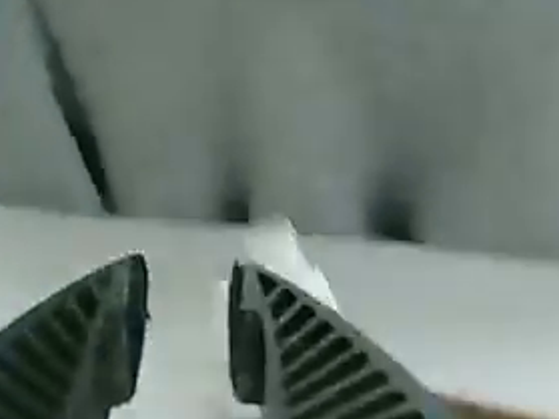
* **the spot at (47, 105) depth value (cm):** 56
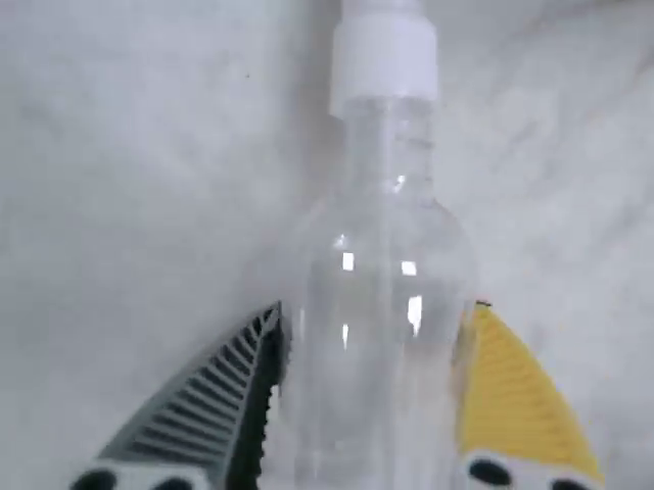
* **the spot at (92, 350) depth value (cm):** 14
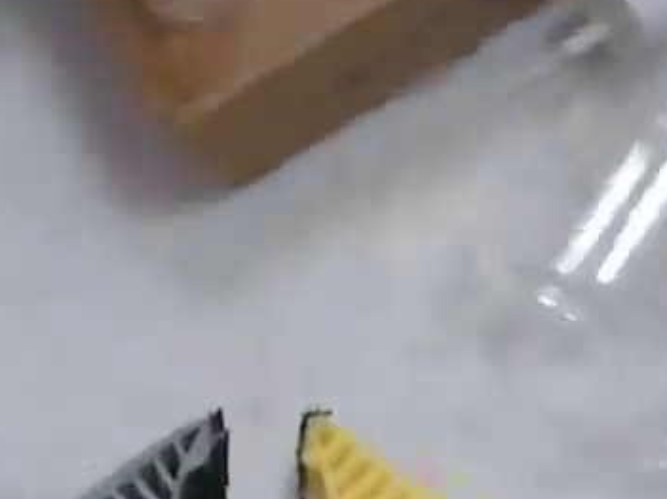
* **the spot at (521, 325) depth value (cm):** 25
